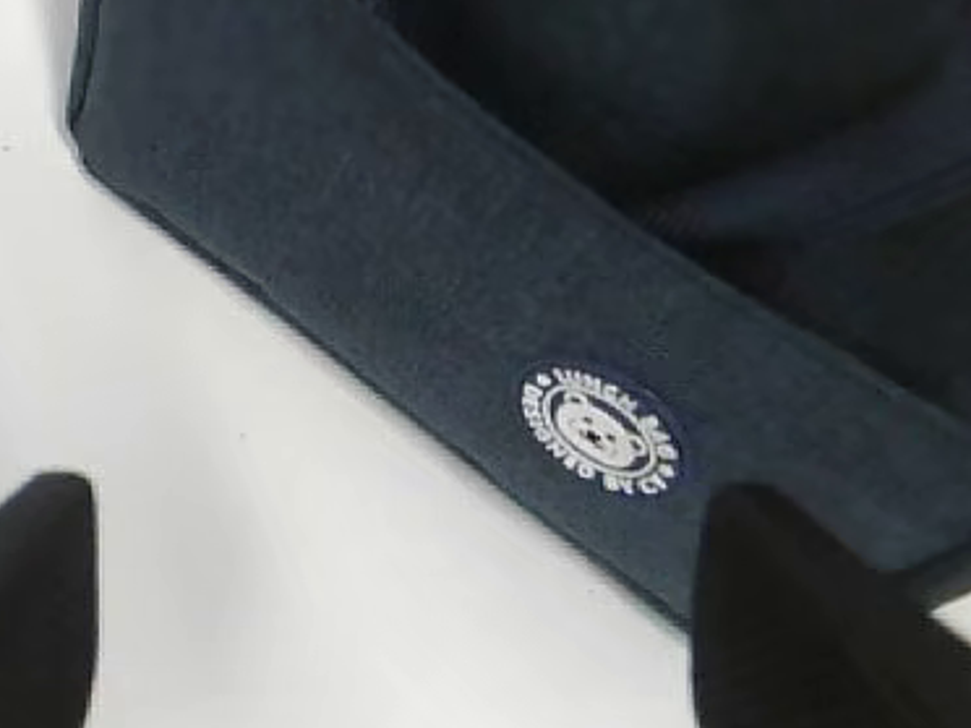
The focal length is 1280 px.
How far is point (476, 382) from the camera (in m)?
0.282
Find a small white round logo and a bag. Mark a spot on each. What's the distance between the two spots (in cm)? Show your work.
Small white round logo: pixel (593, 424), depth ≈ 26.3 cm
Bag: pixel (664, 24), depth ≈ 20.5 cm
Gap in the image plane ≈ 7.4 cm
Depth gap = 26.3 − 20.5 = 5.8 cm
Straight-line distance = √(gap in the image plane² + depth gap²) = √(7.4² + 5.8²) = 9.4 cm
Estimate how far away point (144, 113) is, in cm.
30.8
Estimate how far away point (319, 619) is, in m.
0.305
